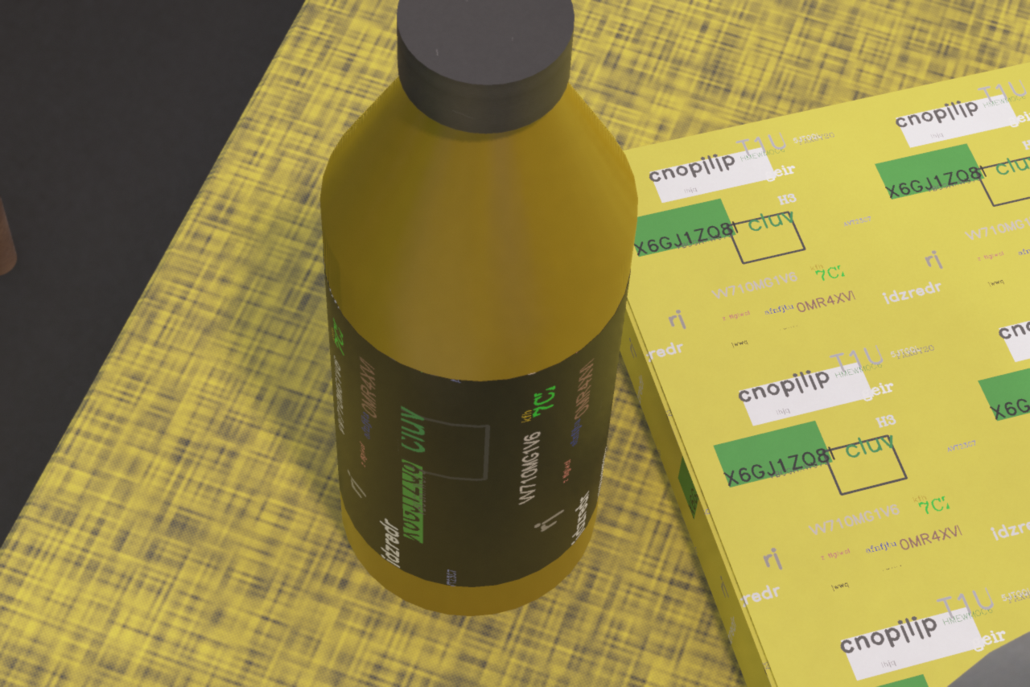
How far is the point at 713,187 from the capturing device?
540 millimetres

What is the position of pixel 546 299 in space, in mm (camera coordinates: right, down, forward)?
(6, -8, 397)

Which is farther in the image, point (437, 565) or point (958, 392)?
point (958, 392)

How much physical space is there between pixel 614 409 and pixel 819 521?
63mm

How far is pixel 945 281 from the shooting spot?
0.53 meters

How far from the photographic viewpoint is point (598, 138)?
0.40m

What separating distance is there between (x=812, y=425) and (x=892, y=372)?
0.03 meters

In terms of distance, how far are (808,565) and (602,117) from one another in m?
0.15

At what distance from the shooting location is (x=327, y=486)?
1.686ft

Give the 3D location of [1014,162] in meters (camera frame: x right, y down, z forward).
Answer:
(0.125, -0.045, 0.547)

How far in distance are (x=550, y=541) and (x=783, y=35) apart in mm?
182

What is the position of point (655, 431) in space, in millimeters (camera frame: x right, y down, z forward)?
(33, 21, 520)

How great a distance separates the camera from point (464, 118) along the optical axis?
14.54 inches

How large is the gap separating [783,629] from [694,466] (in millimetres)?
44

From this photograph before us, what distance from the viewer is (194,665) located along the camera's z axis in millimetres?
488

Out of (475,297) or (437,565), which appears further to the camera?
(437,565)

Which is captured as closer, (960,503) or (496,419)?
(496,419)

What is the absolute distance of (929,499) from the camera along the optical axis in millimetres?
495

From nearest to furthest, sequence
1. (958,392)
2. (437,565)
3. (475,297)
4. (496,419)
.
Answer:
(475,297), (496,419), (437,565), (958,392)

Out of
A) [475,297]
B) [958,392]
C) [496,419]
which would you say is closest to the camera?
[475,297]

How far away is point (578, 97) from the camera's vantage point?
0.40m

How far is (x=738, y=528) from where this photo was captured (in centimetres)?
48.9

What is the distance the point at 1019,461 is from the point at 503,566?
0.12 metres
